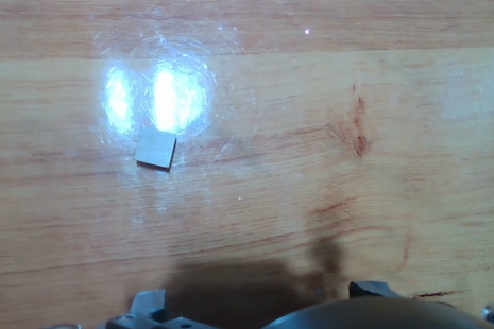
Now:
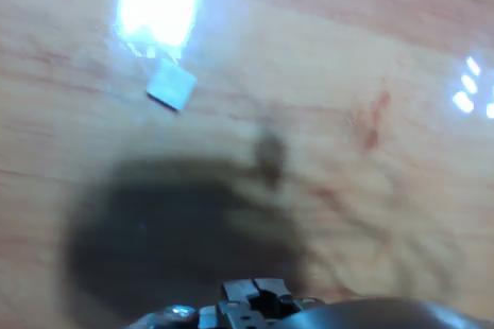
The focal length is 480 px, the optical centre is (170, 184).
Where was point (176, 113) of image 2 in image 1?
[168, 171]
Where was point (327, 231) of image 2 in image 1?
[351, 246]
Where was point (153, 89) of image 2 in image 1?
[140, 156]
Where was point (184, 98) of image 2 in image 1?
[169, 155]
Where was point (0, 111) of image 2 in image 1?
[10, 216]
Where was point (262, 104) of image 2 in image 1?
[246, 142]
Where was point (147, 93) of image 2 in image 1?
[137, 162]
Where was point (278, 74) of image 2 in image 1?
[251, 112]
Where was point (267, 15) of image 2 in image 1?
[224, 64]
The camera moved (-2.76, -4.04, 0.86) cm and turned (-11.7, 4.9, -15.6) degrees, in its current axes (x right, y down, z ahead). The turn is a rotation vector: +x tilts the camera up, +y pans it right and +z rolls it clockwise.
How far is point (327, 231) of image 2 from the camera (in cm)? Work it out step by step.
In image 1: (351, 246)
Lens distortion: small
With the camera's turn undone = (351, 246) rotated by (11.7, -4.9, 15.6) degrees = (294, 187)
Shift in y = 187 - 231 = -44 px
Pixels from centre = 187 - 184 = 3 px
Depth = (focal length × move down - pixels from centre × move ahead) / shift = (480 × (-4.04) - 3 × 0.86) / (-44) = (-1939.2 - 2.58) / (-44) = -1941.78 / (-44) = 44.1 cm
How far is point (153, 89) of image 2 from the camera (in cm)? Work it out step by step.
In image 1: (140, 156)
Lens distortion: small
With the camera's turn undone = (140, 156) rotated by (11.7, -4.9, 15.6) degrees = (120, 42)
Shift in y = 42 - 89 = -47 px
Pixels from centre = 42 - 184 = -142 px
Depth = (focal length × move down - pixels from centre × move ahead) / shift = (480 × (-4.04) - (-142) × 0.86) / (-47) = (-1939.2 - (-122.12)) / (-47) = -1817.08 / (-47) = 38.7 cm
